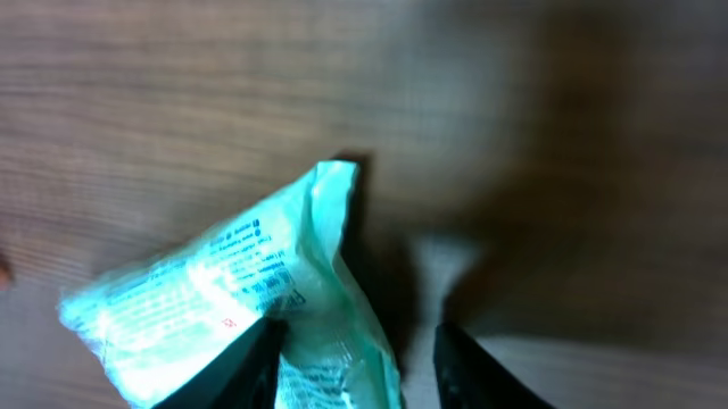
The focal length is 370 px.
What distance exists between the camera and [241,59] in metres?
0.09

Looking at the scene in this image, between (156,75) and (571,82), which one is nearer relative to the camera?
(571,82)

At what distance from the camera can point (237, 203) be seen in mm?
106

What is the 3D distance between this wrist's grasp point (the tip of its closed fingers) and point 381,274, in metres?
0.02

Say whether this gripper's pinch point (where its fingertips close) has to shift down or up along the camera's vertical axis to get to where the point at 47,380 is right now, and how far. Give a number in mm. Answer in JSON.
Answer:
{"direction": "down", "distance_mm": 60}

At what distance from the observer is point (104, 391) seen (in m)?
0.18

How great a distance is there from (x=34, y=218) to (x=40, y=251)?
1.7cm

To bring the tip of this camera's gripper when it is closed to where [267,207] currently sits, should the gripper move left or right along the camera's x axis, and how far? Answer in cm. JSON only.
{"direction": "left", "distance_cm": 2.3}

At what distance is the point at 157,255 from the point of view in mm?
126

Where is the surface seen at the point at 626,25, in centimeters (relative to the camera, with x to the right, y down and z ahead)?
(4.6, -3.1, 6.3)

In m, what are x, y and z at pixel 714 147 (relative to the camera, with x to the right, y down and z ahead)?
(0.063, -0.010, 0.065)

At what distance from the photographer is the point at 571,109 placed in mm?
70

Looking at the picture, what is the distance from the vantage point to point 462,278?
0.299 feet

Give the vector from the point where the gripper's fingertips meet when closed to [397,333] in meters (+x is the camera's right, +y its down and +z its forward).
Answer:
(0.011, 0.002, 0.009)

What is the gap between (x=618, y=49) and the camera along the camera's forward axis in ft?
0.21

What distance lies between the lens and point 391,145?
0.09m

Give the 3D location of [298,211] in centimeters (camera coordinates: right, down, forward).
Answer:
(-1.5, 0.2, 8.8)

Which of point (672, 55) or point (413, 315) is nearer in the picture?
point (672, 55)

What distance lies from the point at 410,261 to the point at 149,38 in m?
0.09

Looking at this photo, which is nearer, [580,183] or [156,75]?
[580,183]

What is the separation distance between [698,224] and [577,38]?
0.04 meters

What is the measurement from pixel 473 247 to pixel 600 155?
32mm

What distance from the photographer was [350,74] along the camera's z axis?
82 mm

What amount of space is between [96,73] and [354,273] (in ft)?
0.31

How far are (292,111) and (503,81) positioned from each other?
1.88 inches
